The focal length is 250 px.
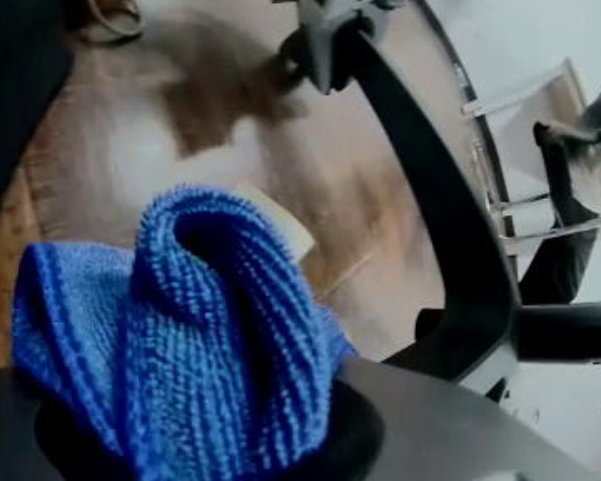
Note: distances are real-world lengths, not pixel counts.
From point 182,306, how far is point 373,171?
1.221 ft

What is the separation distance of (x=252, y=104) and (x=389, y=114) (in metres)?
0.13

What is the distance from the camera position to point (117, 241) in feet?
0.44

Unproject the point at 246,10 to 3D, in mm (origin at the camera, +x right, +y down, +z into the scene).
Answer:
(-48, -293, 247)

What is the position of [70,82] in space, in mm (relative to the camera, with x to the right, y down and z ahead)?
(-157, -114, 109)

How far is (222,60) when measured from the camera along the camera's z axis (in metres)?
0.21

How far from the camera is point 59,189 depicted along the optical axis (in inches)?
4.24

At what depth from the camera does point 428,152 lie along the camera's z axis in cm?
20.4

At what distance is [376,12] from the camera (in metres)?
0.19

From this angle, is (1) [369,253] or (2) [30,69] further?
(1) [369,253]

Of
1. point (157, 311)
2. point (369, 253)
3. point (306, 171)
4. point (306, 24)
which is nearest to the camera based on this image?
point (157, 311)

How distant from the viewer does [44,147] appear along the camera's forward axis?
9.9 cm

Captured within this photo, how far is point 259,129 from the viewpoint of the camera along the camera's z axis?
0.23 meters

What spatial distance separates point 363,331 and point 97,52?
1.309 ft

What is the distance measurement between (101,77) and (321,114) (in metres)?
0.26

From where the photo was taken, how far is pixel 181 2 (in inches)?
7.10

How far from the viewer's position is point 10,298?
0.08 m

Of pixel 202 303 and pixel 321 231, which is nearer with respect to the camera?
pixel 202 303

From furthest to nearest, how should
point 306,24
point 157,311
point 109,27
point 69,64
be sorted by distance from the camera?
1. point 306,24
2. point 109,27
3. point 69,64
4. point 157,311

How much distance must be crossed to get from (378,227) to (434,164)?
17.0 cm

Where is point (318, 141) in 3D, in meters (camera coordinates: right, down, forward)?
(0.025, -0.117, 0.297)

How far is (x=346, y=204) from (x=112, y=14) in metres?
0.32

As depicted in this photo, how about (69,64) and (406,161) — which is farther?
(406,161)
